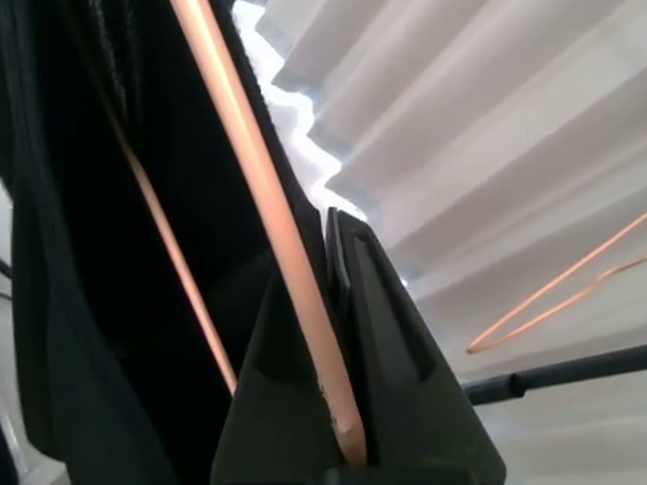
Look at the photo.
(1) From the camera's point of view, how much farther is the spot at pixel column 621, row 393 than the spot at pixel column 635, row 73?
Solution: 0.157 metres.
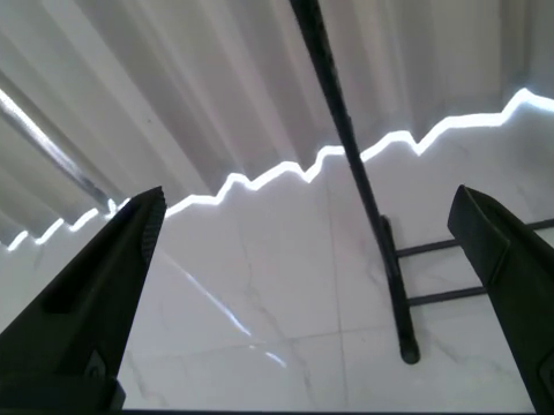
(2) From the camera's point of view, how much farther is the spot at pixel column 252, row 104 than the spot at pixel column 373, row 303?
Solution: 0.272 metres.
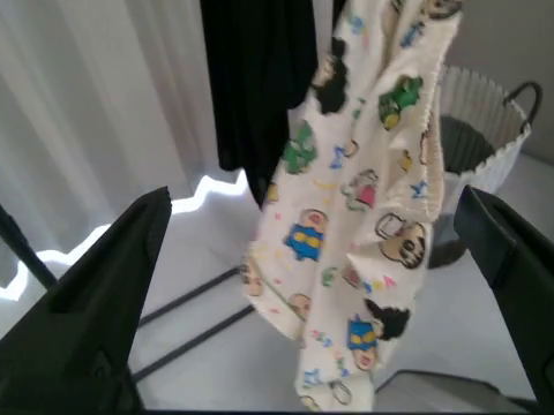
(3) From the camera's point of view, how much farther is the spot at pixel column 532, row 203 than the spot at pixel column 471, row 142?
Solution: 0.175 metres.
